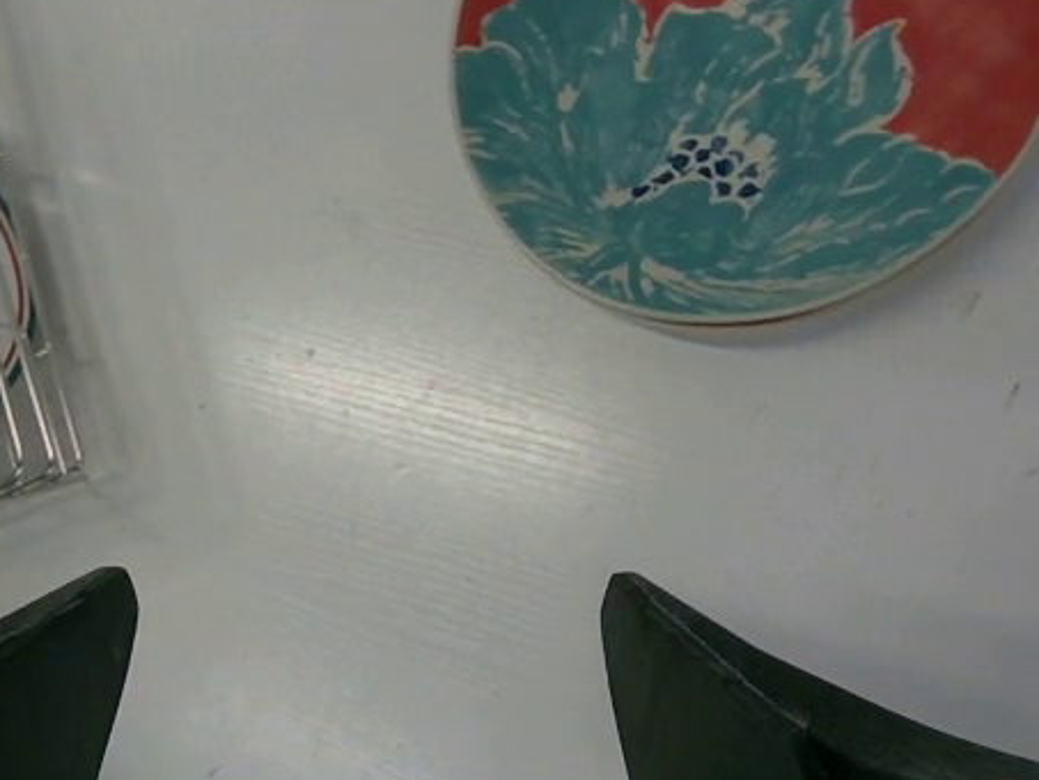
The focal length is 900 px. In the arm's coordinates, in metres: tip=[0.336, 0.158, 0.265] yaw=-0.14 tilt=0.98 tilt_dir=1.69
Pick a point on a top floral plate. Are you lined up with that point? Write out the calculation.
Top floral plate: pixel (723, 125)
Spot straight below the gripper: (599, 556)
Gap right in the picture ≈ 0.053 m
Gap up in the picture ≈ 0.166 m
Picture right, in the arm's axes = (cos(yaw), sin(yaw)) = (cos(-0.14), sin(-0.14)) = (0.990, -0.140)
Picture up, in the arm's axes = (-sin(yaw), cos(yaw)) = (0.140, 0.990)
Move = gap right * picture right + gap up * picture up = 0.053 * (0.990, -0.140) + 0.166 * (0.140, 0.990) = (0.076, 0.157) m
Target = tip + move = (0.336, 0.158) + (0.076, 0.157) = (0.412, 0.315) m
Length of the move = sqrt(0.076^2 + 0.157^2) = 0.174 m
Lined up (within 0.02 m)? 0.174 >= 0.02, so no
